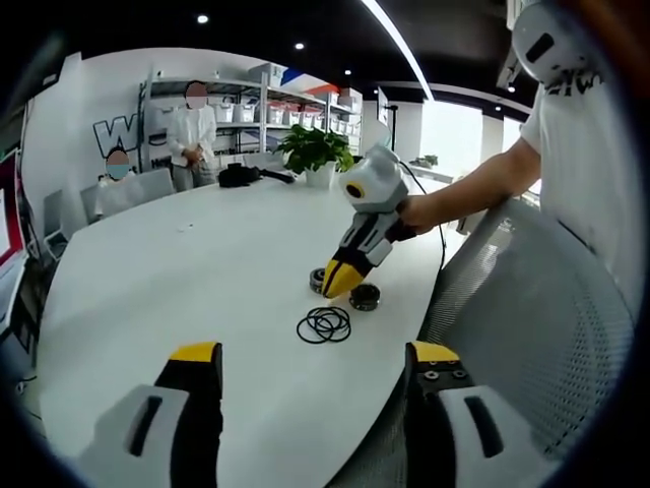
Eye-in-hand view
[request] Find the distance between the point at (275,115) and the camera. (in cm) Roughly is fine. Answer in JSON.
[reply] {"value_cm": 246}
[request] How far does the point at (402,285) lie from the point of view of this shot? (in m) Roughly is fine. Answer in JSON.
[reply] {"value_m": 0.33}
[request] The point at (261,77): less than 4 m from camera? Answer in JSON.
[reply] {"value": true}
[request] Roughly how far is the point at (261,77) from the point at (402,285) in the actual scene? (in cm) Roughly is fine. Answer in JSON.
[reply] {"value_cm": 305}
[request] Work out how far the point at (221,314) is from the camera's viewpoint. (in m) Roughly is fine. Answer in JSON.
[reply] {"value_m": 0.26}
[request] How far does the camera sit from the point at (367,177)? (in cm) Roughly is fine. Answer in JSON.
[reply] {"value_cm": 24}
